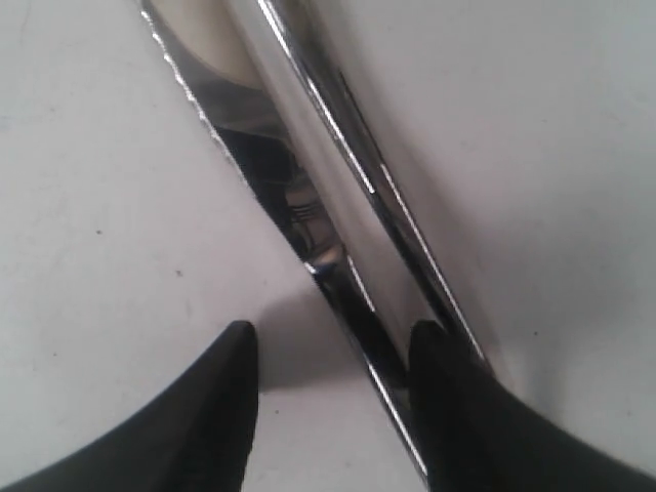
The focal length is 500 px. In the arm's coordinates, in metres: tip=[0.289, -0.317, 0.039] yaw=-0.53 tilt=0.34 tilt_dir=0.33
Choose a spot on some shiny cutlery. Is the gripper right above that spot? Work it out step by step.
Shiny cutlery: pixel (309, 174)
Spot straight below the gripper: (324, 344)
Gap right in the picture ≈ -0.004 m
Gap up in the picture ≈ 0.043 m
Picture right, in the arm's axes = (cos(yaw), sin(yaw)) = (cos(-0.53), sin(-0.53)) = (0.863, -0.506)
Picture up, in the arm's axes = (-sin(yaw), cos(yaw)) = (0.506, 0.863)
Move = gap right · picture right + gap up · picture up = -0.004 · (0.863, -0.506) + 0.043 · (0.506, 0.863) = (0.018, 0.039) m
New position = tip + move = (0.289, -0.317) + (0.018, 0.039) = (0.307, -0.278) m
Distance to move = √(0.018² + 0.039²) = 0.043 m
Lined up (within 0.02 m)? 0.043 ≥ 0.02, so no
